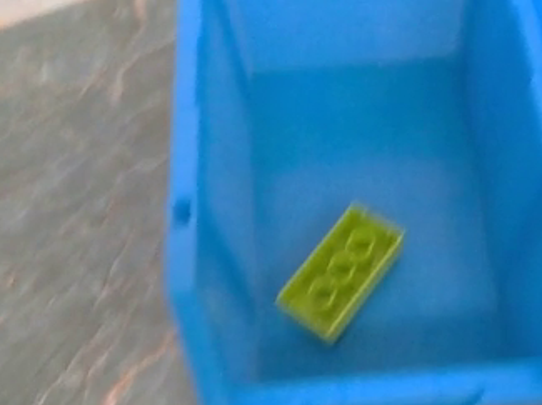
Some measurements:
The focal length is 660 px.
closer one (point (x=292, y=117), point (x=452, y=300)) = point (x=452, y=300)
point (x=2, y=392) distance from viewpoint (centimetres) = 34
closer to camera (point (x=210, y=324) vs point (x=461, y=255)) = point (x=210, y=324)
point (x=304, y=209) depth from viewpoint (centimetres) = 36
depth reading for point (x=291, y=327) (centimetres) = 33
